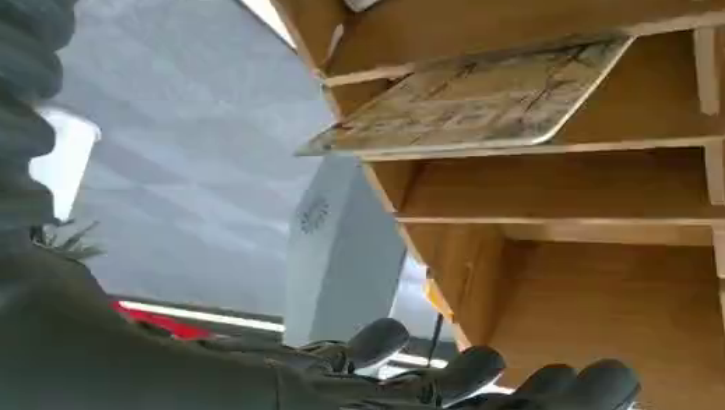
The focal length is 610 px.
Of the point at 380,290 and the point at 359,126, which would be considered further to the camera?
the point at 380,290

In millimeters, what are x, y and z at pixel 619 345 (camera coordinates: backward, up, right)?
(-206, -51, 93)

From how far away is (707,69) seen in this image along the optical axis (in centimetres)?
11.7

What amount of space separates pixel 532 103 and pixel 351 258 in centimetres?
124.5

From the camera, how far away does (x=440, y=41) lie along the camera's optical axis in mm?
149

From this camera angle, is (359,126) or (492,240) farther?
(492,240)

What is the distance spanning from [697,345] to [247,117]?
7.166 ft

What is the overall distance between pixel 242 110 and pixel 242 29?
0.514 meters

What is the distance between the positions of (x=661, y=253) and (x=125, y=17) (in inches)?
76.07

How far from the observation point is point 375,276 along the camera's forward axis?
1.375 meters

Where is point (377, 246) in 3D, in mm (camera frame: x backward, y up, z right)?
(-1400, -95, 39)

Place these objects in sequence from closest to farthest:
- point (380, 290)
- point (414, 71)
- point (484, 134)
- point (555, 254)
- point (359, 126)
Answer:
point (484, 134) → point (359, 126) → point (414, 71) → point (555, 254) → point (380, 290)

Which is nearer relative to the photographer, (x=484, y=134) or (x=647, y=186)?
(x=484, y=134)

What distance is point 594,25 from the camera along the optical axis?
122 mm

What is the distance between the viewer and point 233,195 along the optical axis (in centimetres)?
323.0

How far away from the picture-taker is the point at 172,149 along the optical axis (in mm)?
2813

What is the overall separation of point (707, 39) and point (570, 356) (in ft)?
0.449

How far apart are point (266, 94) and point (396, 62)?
1.966 metres

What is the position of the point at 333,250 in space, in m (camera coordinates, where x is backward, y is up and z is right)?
(-1.310, -0.098, -0.058)

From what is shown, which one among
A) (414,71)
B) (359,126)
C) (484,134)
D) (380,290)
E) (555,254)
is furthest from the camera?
(380,290)

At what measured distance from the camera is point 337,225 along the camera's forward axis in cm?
132.8

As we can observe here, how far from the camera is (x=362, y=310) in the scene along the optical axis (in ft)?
4.371

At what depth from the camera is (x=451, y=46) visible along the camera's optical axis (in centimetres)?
14.6
